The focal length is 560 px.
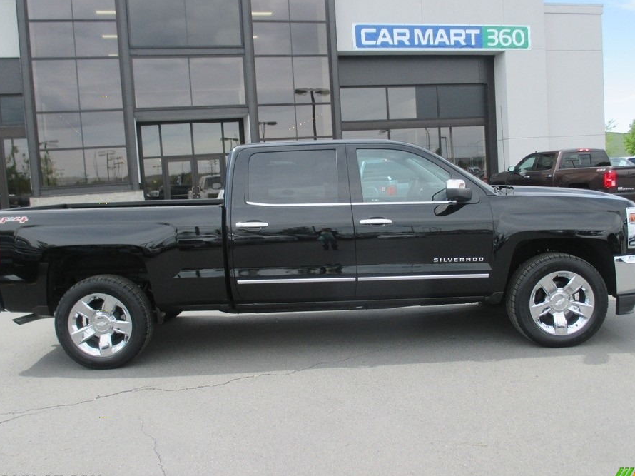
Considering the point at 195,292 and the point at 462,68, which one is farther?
the point at 462,68

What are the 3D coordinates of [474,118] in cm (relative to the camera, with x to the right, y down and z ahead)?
(580, -440, 2037)

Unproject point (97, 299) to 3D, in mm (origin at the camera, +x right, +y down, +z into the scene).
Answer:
(-1945, 542, 4937)

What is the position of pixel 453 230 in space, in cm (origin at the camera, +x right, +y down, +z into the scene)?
(119, -6, 487)

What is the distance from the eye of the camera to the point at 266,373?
4.66 m

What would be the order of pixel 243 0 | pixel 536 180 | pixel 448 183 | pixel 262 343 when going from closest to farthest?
pixel 448 183 < pixel 262 343 < pixel 536 180 < pixel 243 0

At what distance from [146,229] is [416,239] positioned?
2350 mm

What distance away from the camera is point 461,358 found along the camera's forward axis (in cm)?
483

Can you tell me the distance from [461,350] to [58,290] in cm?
377

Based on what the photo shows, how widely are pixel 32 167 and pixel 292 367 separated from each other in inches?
575

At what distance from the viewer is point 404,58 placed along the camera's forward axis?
63.0 feet

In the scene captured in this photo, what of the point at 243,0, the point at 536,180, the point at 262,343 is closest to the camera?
the point at 262,343

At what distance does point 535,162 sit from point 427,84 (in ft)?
19.6

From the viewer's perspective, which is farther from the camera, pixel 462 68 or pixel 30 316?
pixel 462 68

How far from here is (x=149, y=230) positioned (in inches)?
190

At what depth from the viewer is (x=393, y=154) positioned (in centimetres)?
507

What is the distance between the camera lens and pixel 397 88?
19409mm

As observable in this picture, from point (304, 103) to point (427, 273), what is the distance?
14.1 m

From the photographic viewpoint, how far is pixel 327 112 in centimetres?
1829

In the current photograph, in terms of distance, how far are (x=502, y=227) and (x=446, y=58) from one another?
16.3 metres

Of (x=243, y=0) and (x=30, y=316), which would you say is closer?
(x=30, y=316)

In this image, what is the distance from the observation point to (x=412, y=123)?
64.7ft

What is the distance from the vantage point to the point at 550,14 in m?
20.2
